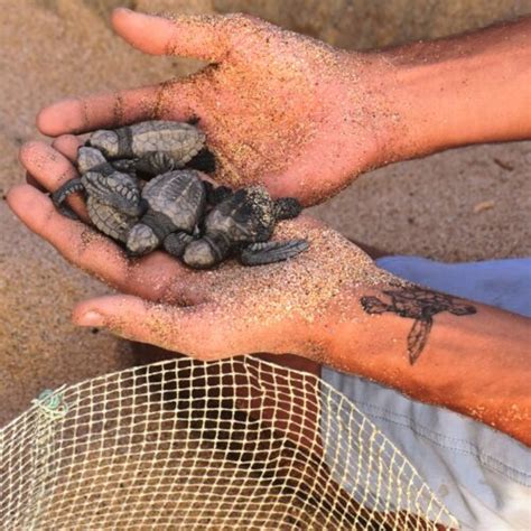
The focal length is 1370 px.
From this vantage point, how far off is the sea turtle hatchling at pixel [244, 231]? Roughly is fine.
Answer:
about 66cm
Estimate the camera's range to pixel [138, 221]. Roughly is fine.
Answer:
about 68cm
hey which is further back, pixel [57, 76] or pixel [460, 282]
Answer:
pixel [57, 76]
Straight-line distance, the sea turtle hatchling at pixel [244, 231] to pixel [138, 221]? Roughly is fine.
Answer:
about 5cm
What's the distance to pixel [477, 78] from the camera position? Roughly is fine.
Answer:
about 76cm
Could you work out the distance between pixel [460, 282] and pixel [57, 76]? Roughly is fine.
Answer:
about 32cm
